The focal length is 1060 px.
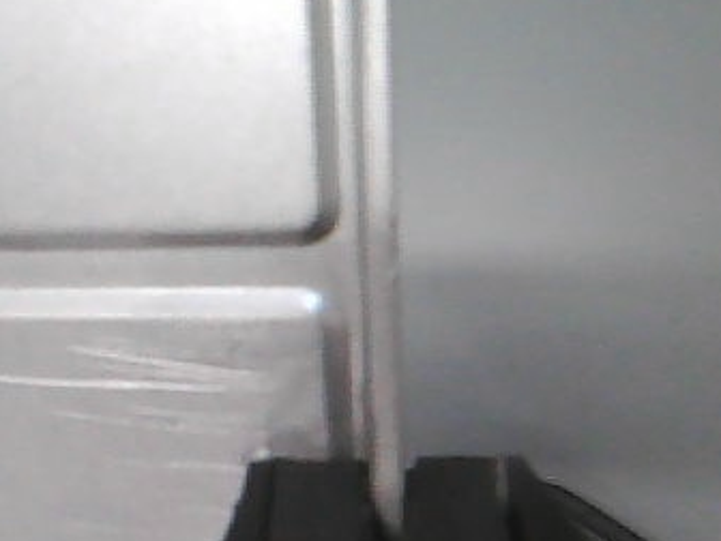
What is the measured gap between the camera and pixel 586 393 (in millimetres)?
981

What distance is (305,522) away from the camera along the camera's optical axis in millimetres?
100

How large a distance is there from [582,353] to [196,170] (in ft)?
2.90

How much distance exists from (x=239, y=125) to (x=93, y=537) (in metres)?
0.06

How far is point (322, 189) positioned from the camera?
128 millimetres

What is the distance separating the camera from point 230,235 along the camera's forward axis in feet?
0.44

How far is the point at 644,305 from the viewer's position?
981 mm

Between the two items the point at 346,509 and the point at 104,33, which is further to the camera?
the point at 104,33

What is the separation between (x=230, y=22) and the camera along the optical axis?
0.12 meters

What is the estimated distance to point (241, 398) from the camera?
139mm

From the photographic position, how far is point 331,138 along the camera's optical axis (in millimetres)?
125

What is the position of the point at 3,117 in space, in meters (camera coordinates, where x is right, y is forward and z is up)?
(-0.045, 0.134, 0.019)

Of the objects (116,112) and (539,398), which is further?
(539,398)

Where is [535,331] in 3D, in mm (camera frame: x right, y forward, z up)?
(163, 986, -57)

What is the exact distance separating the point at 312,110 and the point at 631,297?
895 millimetres

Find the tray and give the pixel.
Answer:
(13, 301)

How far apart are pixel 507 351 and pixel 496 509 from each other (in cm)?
89.6
